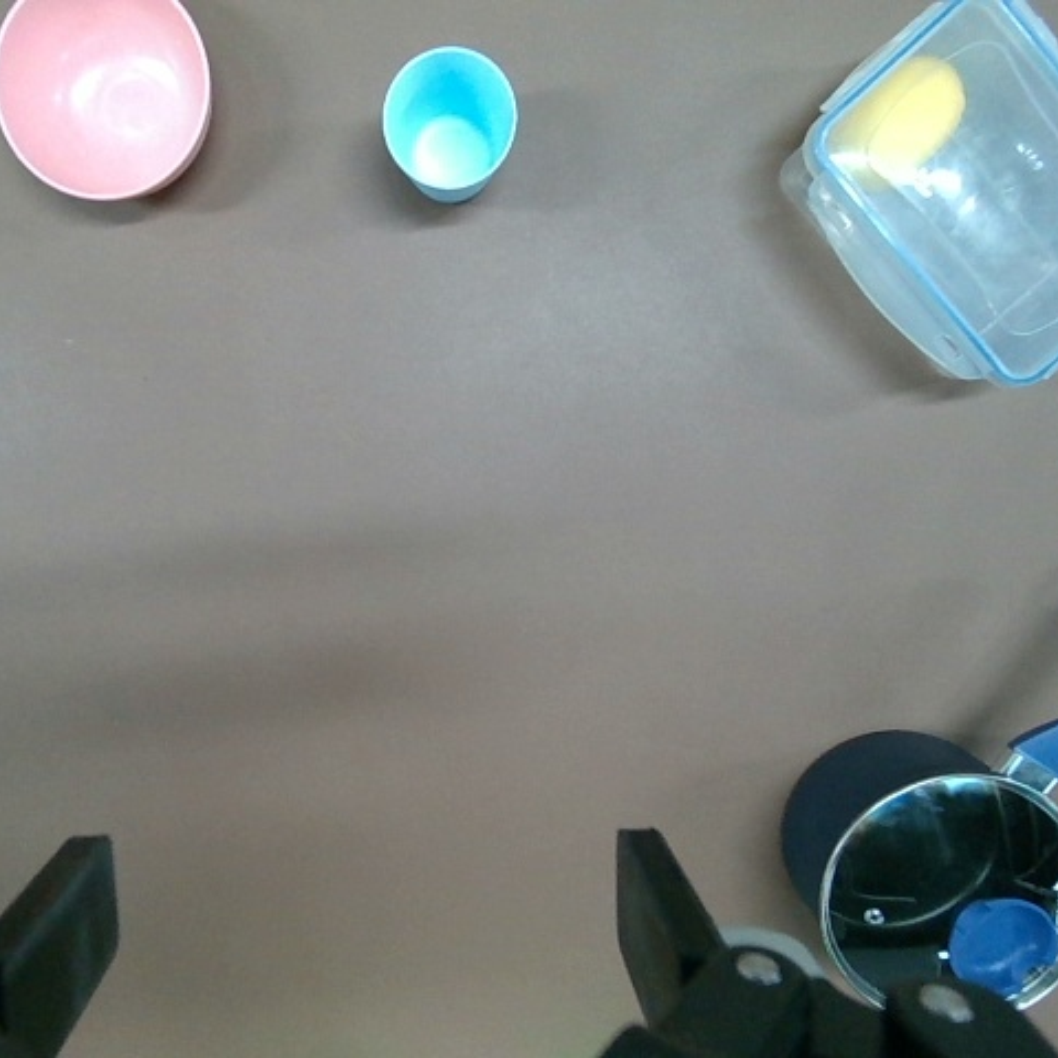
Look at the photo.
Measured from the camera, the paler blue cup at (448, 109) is 54.3 centimetres away.
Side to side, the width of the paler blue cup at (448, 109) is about 8.3 centimetres.
